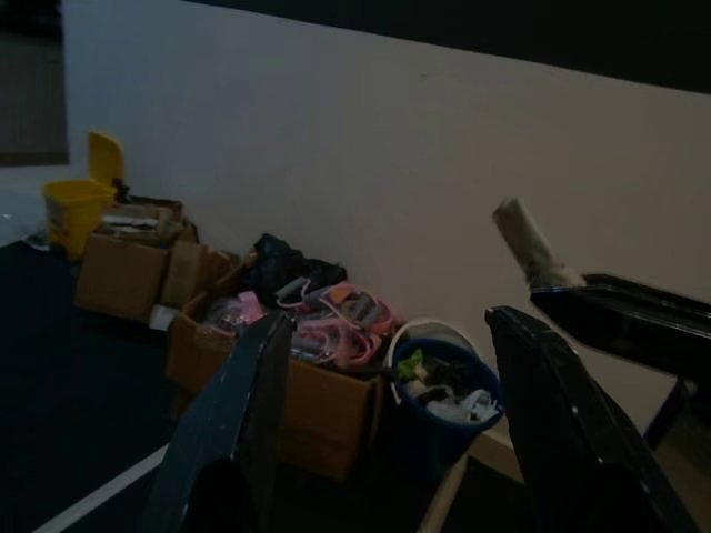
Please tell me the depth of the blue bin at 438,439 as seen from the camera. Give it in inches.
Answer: 37.4 inches
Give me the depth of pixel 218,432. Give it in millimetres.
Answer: 67 millimetres
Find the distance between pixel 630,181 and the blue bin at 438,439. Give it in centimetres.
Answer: 64.9 centimetres
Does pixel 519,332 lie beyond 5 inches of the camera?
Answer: nope
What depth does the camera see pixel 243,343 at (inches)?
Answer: 3.6 inches
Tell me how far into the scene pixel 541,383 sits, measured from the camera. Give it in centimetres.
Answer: 8.2 centimetres
